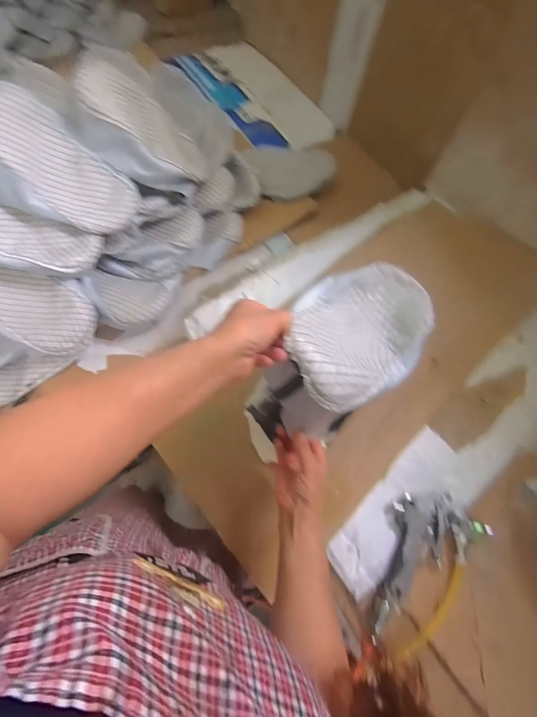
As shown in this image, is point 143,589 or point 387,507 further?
point 387,507

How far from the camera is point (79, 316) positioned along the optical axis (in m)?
0.720

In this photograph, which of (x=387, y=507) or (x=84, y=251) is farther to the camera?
(x=84, y=251)

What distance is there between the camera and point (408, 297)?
54.9 centimetres

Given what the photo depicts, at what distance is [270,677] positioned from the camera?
0.231 metres

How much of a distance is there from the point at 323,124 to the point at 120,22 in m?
0.929

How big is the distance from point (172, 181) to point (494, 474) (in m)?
0.872

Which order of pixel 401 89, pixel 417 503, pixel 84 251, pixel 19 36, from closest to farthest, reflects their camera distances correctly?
1. pixel 417 503
2. pixel 84 251
3. pixel 401 89
4. pixel 19 36

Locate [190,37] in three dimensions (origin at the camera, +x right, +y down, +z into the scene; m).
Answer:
(-0.357, -1.476, 1.540)

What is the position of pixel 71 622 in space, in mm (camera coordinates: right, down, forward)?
(-99, 132, 168)

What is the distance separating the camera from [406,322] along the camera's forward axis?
537 mm

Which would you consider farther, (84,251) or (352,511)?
(84,251)

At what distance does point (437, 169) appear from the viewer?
34.35 inches

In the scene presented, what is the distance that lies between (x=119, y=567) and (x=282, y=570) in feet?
0.833

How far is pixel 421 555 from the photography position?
1.680ft

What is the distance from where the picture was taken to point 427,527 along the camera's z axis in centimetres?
52.0

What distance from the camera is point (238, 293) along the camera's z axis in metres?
0.759

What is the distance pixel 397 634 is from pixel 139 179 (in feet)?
3.126

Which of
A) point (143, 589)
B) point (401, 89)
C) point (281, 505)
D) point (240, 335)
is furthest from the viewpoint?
point (401, 89)

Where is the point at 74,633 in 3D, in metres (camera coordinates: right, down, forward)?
(-0.094, 0.133, 0.162)

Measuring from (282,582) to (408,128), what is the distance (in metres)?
1.097

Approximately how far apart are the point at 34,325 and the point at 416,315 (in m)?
0.745

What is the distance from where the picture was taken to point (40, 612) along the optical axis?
17.5cm
